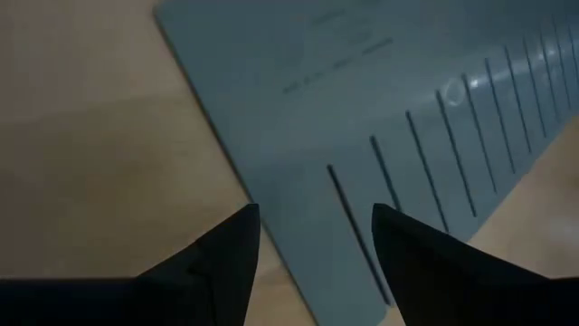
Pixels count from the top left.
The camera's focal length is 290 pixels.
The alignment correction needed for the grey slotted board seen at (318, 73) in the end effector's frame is 0.4 centimeters to the right and 4.8 centimeters up.
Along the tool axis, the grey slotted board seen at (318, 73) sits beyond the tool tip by 7.1 centimeters.
